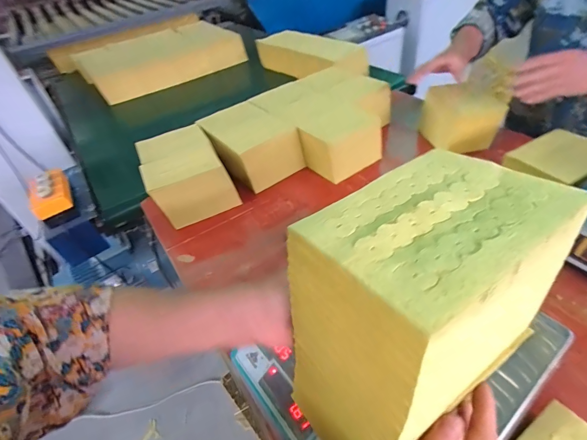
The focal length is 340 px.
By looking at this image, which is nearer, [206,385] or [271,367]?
[271,367]

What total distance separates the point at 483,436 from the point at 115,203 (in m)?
0.887

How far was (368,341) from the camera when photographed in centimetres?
19.6

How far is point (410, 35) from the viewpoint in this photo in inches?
97.06

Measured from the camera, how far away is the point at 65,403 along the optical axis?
12.58 inches

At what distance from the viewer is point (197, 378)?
1.325m

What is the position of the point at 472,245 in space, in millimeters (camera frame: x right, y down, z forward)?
(102, 15, 190)

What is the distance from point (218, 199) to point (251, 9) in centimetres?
185.1

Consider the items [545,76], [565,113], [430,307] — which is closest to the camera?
[430,307]

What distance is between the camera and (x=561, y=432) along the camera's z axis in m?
0.348

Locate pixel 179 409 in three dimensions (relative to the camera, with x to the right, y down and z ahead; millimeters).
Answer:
(-437, 723, 1282)

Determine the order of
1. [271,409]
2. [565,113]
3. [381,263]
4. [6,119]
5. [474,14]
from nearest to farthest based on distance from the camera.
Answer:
[381,263] < [271,409] < [565,113] < [474,14] < [6,119]

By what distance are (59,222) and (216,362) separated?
847 millimetres

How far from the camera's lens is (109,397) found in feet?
4.165

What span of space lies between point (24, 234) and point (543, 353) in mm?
1678

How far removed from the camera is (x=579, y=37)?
79.7cm

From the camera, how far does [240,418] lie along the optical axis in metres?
1.260

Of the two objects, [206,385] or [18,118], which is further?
[206,385]

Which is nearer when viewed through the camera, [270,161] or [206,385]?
[270,161]

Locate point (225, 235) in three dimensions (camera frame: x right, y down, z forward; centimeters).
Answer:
(-14.3, 3.2, 70.2)

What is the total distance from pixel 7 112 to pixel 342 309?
1.343 meters

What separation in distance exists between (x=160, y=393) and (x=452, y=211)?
1.418 metres

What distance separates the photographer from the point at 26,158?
1.191 meters
